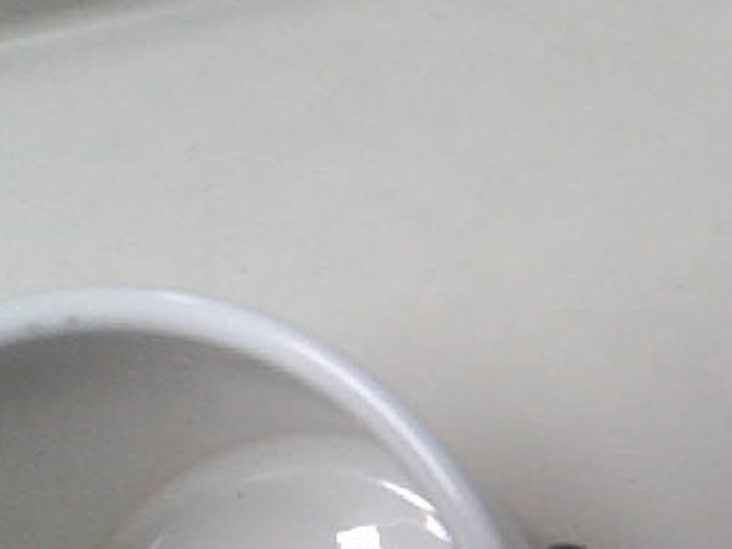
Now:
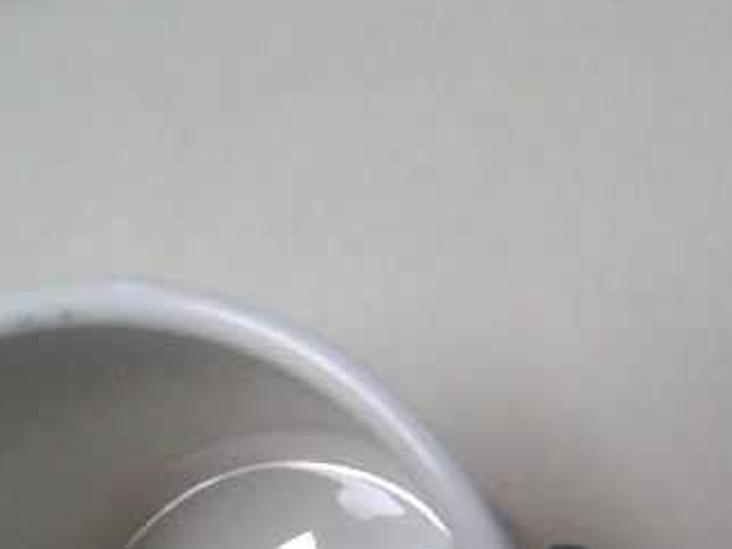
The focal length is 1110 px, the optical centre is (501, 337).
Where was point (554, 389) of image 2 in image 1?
[549, 406]
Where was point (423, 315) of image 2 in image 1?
[432, 342]
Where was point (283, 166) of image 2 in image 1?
[303, 212]
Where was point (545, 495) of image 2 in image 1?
[544, 499]
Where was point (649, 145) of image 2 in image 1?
[624, 191]
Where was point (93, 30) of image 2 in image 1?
[126, 91]
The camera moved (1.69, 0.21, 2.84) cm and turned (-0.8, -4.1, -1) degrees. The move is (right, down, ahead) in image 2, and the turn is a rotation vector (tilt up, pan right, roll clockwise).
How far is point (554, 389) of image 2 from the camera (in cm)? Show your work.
Match in image 1: (549, 406)
Lens distortion: small
Corrected for the turn = (549, 406) rotated by (0.8, 4.1, 1) degrees = (628, 392)
Disparity in x = 628 − 554 = 74 px
Pixels from centre = 628 − 501 = 127 px
Depth = (focal length × move right − pixels from centre × move ahead) / disparity = (1110 × 1.69 − 127 × 2.84) / 74 = (1875.9 − 360.68) / 74 = 1515.22 / 74 = 20.5 cm
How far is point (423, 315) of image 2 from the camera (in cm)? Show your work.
Match in image 1: (432, 342)
Lens distortion: small
Corrected for the turn = (432, 342) rotated by (0.8, 4.1, 1) degrees = (512, 326)
Disparity in x = 512 − 423 = 89 px
Pixels from centre = 512 − 501 = 11 px
Depth = (focal length × move right − pixels from centre × move ahead) / disparity = (1110 × 1.69 − 11 × 2.84) / 89 = (1875.9 − 31.24) / 89 = 1844.66 / 89 = 20.7 cm
